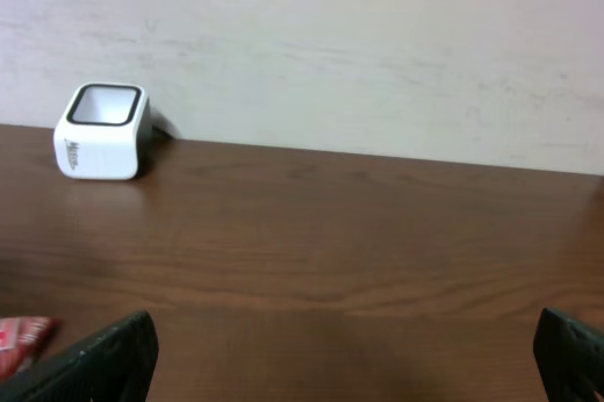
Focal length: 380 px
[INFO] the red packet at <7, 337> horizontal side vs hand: Left.
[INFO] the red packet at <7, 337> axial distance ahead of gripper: 11 cm.
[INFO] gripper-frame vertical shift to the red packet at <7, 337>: Down by 10 cm.
